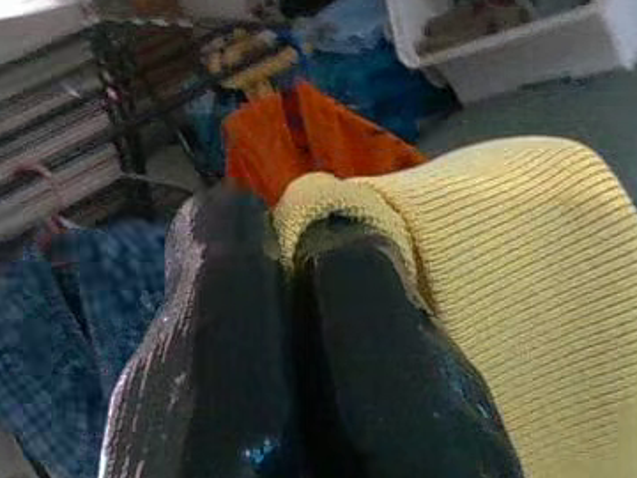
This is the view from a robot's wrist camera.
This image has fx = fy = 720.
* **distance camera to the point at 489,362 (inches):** 4.1
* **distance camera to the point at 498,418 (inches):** 2.7
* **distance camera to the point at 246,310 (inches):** 2.7
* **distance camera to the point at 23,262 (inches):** 28.6
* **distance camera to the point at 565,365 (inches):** 4.3
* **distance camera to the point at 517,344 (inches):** 4.2
